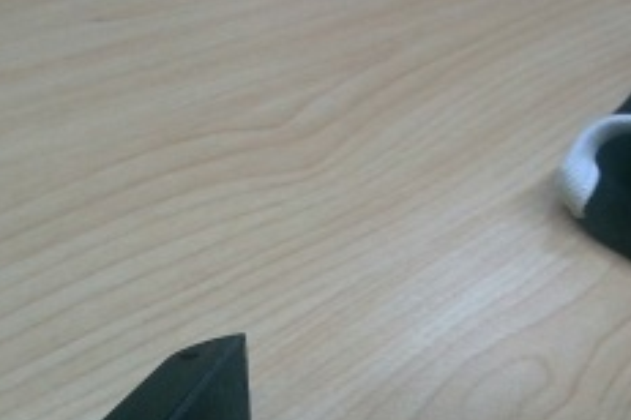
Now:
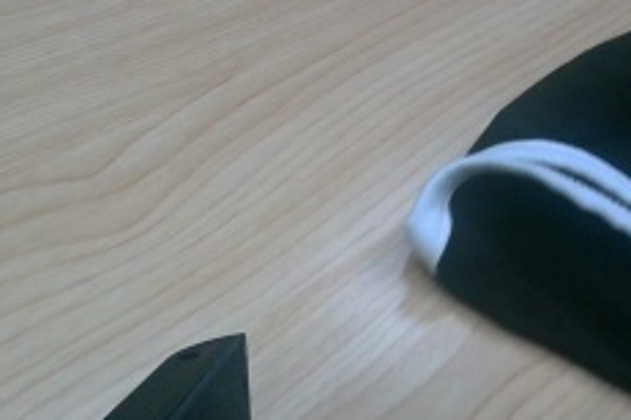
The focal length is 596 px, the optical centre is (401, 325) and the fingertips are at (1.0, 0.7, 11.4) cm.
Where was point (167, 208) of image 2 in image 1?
[342, 154]
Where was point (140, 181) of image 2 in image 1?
[319, 132]
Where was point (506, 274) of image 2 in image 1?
out of view
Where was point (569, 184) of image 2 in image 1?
out of view
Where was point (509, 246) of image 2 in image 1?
out of view
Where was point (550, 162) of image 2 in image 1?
out of view
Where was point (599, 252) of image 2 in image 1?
out of view
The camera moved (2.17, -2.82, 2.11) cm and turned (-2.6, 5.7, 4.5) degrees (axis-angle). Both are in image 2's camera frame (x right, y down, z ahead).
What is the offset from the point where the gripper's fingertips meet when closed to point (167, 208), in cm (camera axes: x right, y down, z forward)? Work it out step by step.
Match in image 1: (342, 154)
Lens distortion: small
With the camera's turn undone = (342, 154) rotated by (2.6, -5.7, -4.5) degrees = (265, 129)
Shift in x = 265 - 167 = 98 px
Pixels from centre = 265 - 401 = -136 px
Depth = (focal length * move right - pixels from centre * move ahead) / shift = (596 * 2.17 - (-136) * 2.11) / 98 = (1293.32 - (-286.96)) / 98 = 1580.28 / 98 = 16.1 cm
Right of the camera = (x - centre x) * depth / focal length = (167 - 401) * 16.1 / 596 = -6.3 cm
Down from the camera = (y - centre y) * depth / focal length = (208 - 325) * 16.1 / 596 = -3.2 cm
From the fingertips = (right, down, depth) - fingertips = (-6.3, -3.2, 16.1) - (1.0, 0.7, 11.4) = (-7.3, -3.9, 4.7) cm
Is that point where the fingertips would close? no
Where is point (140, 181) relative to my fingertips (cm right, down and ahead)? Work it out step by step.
Match in image 1: (319, 132)
Lens distortion: small
With the camera's turn undone = (319, 132) rotated by (2.6, -5.7, -4.5) degrees = (239, 107)
Shift in x = 239 - 140 = 99 px
Pixels from centre = 239 - 401 = -162 px
Depth = (focal length * move right - pixels from centre * move ahead) / shift = (596 * 2.17 - (-162) * 2.11) / 99 = (1293.32 - (-341.82)) / 99 = 1635.14 / 99 = 16.5 cm
Right of the camera = (x - centre x) * depth / focal length = (140 - 401) * 16.5 / 596 = -7.2 cm
Down from the camera = (y - centre y) * depth / focal length = (181 - 325) * 16.5 / 596 = -4.0 cm
From the fingertips = (right, down, depth) - fingertips = (-7.2, -4.0, 16.5) - (1.0, 0.7, 11.4) = (-8.2, -4.7, 5.1) cm
Is that point where the fingertips would close? no
